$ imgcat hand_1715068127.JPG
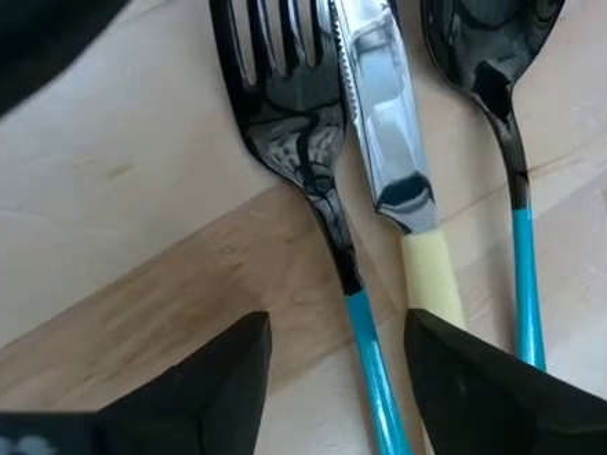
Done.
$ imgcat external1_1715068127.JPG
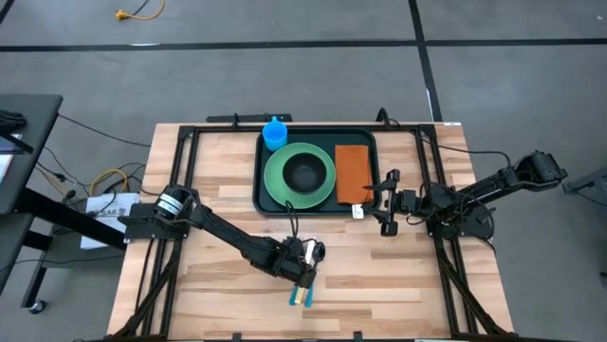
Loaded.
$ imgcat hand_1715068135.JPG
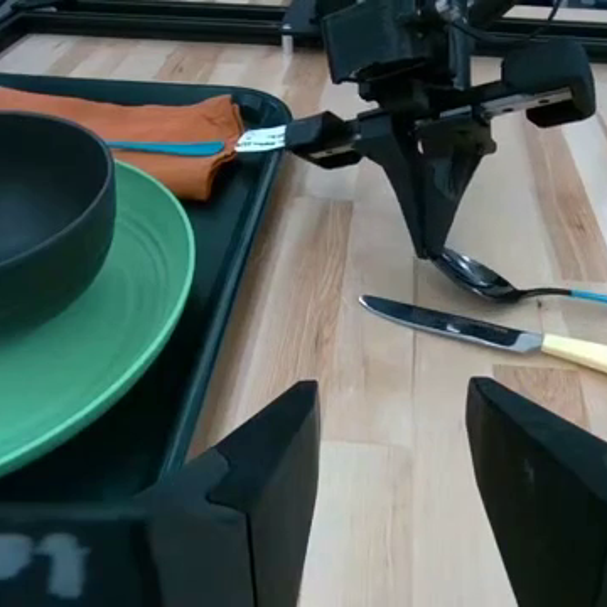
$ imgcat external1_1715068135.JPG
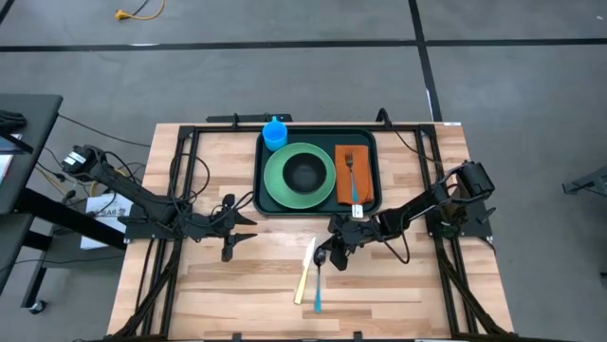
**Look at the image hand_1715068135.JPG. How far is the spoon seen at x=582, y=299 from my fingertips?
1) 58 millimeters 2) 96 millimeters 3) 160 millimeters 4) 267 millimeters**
4

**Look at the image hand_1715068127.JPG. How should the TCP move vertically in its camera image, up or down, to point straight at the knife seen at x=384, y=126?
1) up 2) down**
1

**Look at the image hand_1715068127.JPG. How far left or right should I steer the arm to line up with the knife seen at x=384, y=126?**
right by 9 millimeters

